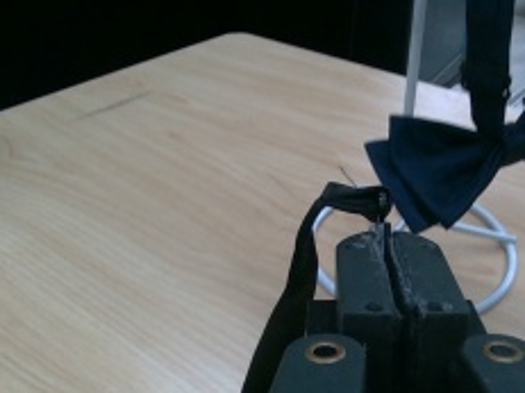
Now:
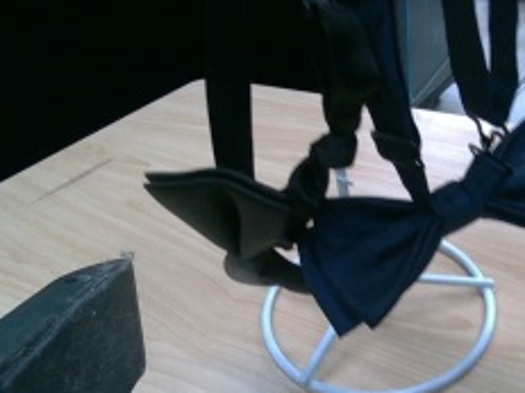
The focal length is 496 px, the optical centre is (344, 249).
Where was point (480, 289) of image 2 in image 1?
[503, 244]
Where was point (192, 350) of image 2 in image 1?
[238, 264]
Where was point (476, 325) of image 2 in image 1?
[499, 272]
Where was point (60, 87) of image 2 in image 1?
[77, 24]
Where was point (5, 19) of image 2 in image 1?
out of view
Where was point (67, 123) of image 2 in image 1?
[79, 62]
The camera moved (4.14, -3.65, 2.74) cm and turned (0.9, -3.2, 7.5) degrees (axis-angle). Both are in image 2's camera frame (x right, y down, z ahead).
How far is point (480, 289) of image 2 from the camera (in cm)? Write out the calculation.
Same point in image 1: (503, 244)
Lens distortion: small
Corrected for the turn = (503, 244) rotated by (-0.9, 3.2, -7.5) degrees = (532, 229)
Parallax in y = 229 − 289 = -60 px
Pixels from centre = 229 − 249 = -20 px
Depth = (focal length × move down − pixels from centre × move ahead) ÷ parallax = (496 × (-3.65) − (-20) × 2.74) ÷ (-60) = (-1810.4 − (-54.8)) ÷ (-60) = -1755.6 ÷ (-60) = 29.3 cm
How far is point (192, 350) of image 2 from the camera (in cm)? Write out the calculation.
Same point in image 1: (238, 264)
Lens distortion: small
Corrected for the turn = (238, 264) rotated by (-0.9, 3.2, -7.5) degrees = (270, 283)
Parallax in x = 270 − 192 = 78 px
Pixels from centre = 270 − 344 = -74 px
Depth = (focal length × move right − pixels from centre × move ahead) ÷ parallax = (496 × 4.14 − (-74) × 2.74) ÷ 78 = (2053.44 − (-202.76)) ÷ 78 = 2256.2 ÷ 78 = 28.9 cm
